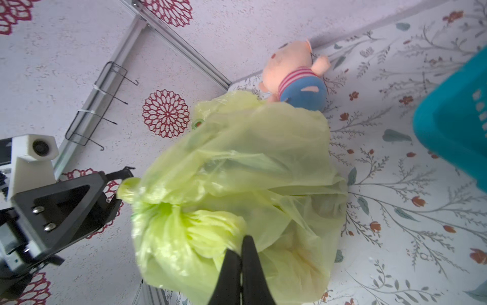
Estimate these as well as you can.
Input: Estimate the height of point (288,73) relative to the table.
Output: approximately 3.0 inches
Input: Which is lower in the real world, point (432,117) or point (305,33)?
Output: point (305,33)
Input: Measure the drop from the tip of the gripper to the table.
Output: approximately 8.3 inches
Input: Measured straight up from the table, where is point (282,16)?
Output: approximately 3.7 inches
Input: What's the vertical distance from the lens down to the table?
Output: approximately 11.3 inches
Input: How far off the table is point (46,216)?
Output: approximately 11.9 inches
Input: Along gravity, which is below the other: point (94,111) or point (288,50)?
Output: point (288,50)
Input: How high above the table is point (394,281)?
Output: approximately 0.0 inches
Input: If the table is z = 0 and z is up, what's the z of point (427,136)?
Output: approximately 4.2 inches
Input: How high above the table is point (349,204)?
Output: approximately 0.0 inches
